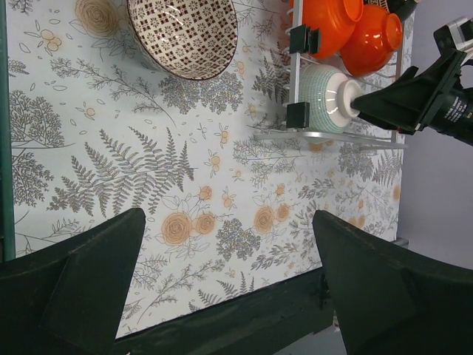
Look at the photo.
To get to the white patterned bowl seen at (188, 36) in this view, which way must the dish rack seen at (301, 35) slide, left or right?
Left
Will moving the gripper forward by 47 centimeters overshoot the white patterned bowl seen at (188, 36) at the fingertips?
Yes
